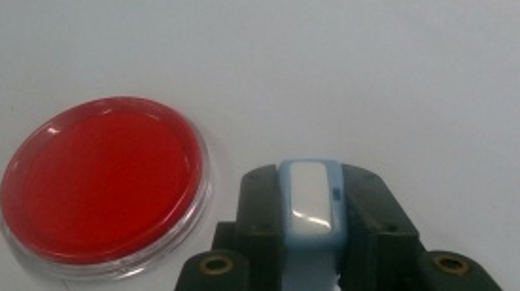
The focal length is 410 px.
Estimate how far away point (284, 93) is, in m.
0.20
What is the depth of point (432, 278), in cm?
6.7
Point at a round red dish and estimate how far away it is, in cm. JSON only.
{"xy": [103, 191], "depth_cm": 15.4}
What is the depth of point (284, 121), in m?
0.19
